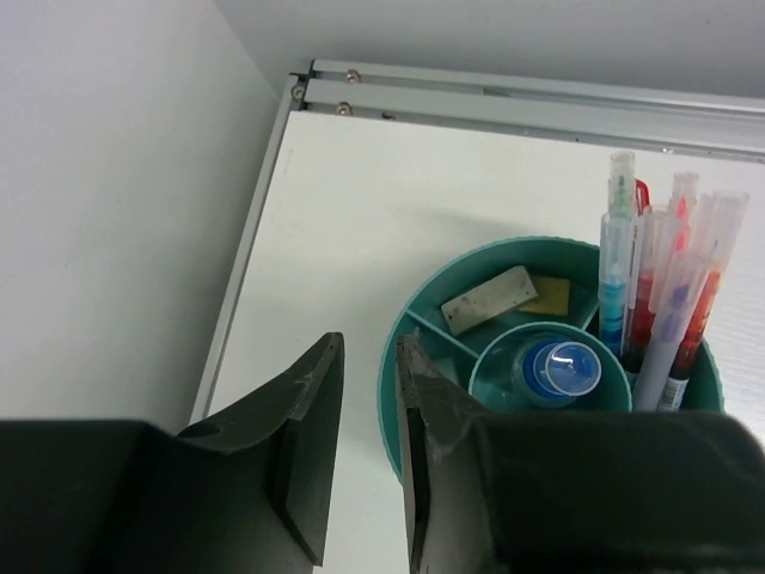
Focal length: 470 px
1. State the lateral offset of the round teal tub near (545, 256) with respect to the gripper tips.
85mm right
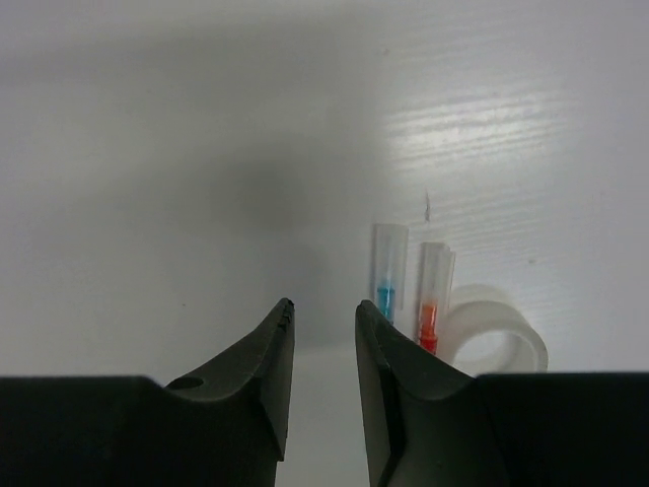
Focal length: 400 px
2. State the lateral offset of the white tape roll near (470, 320) with respect to the gripper tips.
71mm right
